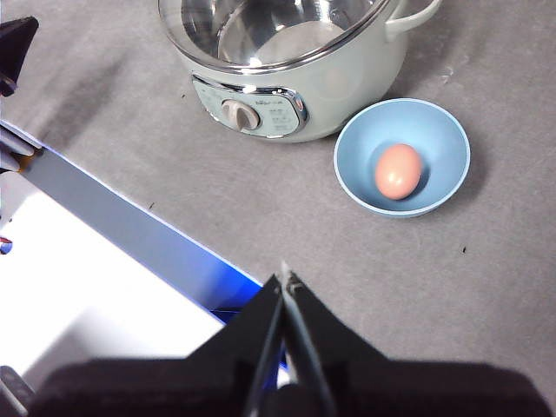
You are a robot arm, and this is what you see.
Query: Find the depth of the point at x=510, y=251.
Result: It's roughly 36.1 cm from the lens.
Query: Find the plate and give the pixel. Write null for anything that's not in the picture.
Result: x=442, y=140
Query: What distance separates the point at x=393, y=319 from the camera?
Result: The point at x=393, y=319 sits about 36.2 cm away.
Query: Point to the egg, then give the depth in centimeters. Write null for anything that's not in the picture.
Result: x=398, y=171, 37.4 cm
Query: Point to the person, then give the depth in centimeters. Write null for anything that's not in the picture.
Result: null
